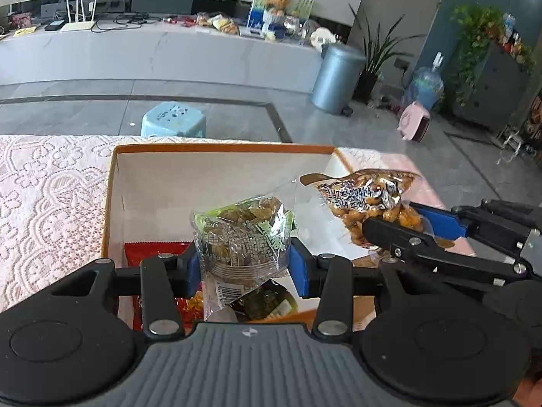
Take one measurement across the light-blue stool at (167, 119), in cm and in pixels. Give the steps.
Real span ≈ 24.6 cm
Endpoints: (142, 119), (206, 119)
Span in the image = 206 - 142 = 64 px
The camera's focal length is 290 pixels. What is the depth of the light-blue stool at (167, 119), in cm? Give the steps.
Depth = focal length · real span / span in the image = 290 · 24.6 / 64 = 111.5 cm
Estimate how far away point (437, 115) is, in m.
2.33
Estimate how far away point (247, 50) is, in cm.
156.4
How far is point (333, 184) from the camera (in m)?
0.20
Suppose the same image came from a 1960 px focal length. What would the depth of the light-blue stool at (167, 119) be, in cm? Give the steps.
Depth = focal length · real span / span in the image = 1960 · 24.6 / 64 = 753.4 cm
